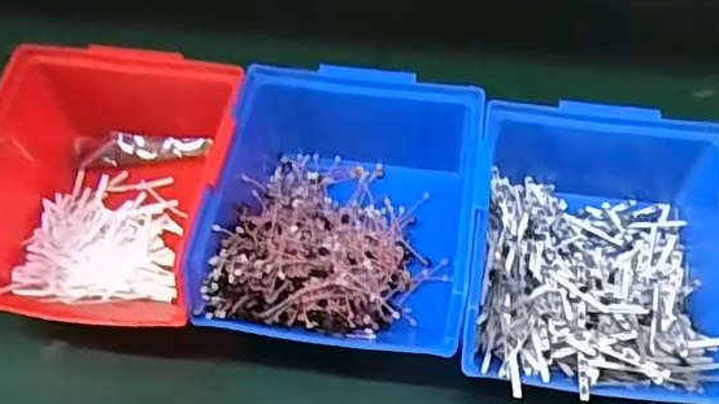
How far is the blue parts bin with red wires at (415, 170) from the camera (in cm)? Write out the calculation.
Edges: (199, 210), (471, 244)
True size ≈ 13.6 cm
Size in the image = √((471 - 199)² + (244 - 210)²) = 274 px
Focal length ≈ 730 px
Depth = focal length · true size / size in the image = 730 · 13.6 / 274 = 36.2 cm
